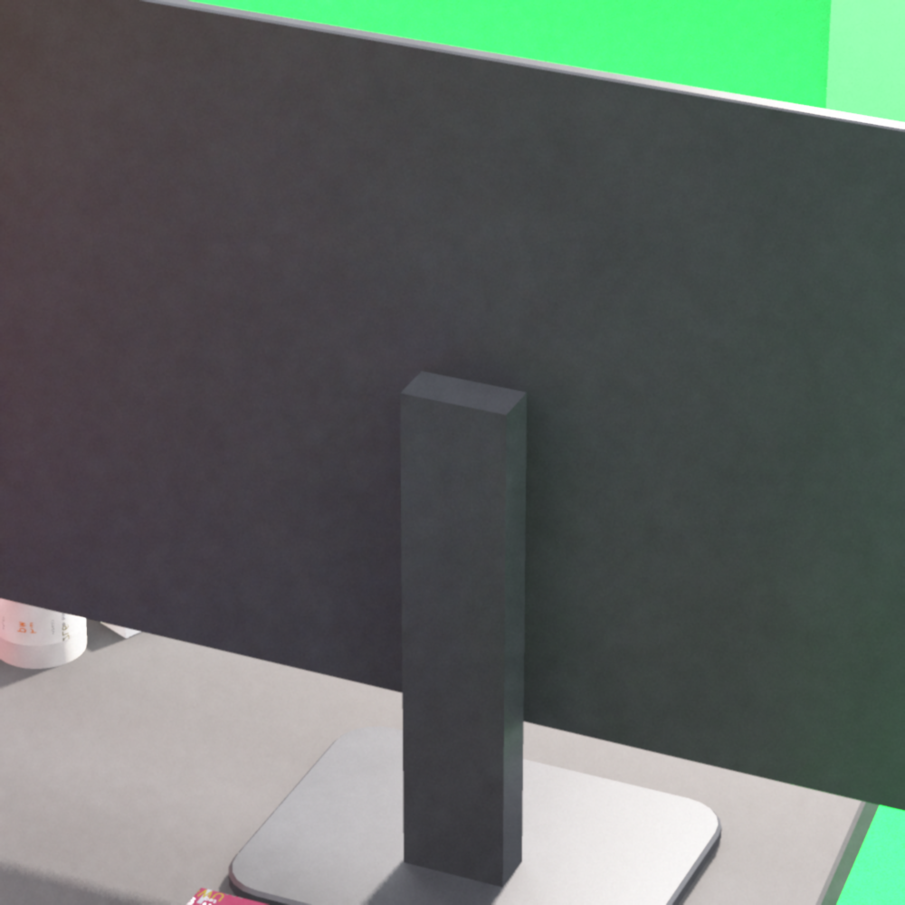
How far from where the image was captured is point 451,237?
6.166ft

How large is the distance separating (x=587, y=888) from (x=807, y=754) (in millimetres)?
150

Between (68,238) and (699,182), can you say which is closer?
(699,182)

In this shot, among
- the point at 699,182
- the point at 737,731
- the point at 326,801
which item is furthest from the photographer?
the point at 326,801

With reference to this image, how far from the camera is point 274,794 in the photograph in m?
2.10

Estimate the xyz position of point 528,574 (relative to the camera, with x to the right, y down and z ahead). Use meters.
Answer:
(0.037, 0.060, 1.948)

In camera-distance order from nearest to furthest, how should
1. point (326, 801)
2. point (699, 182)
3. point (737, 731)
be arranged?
point (699, 182) < point (737, 731) < point (326, 801)

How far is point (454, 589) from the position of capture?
6.355ft

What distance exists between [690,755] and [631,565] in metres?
0.11

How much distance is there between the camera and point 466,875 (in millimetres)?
2014

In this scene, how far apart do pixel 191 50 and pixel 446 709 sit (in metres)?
0.35

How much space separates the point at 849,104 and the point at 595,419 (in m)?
2.35

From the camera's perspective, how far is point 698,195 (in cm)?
181.4

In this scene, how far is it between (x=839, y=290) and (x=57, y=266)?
0.41m

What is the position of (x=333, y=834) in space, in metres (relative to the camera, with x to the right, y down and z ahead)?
(-0.061, 0.197, 2.049)

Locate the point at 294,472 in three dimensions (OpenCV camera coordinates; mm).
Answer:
(-79, 10, 1979)

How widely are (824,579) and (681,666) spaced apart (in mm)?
96

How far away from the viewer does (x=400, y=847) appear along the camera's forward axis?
2.04 m

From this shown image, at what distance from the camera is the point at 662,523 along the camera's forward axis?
190.2 cm

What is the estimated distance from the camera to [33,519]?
2.06 meters

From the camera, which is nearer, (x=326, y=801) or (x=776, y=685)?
(x=776, y=685)

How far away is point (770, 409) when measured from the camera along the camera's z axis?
1.85 meters
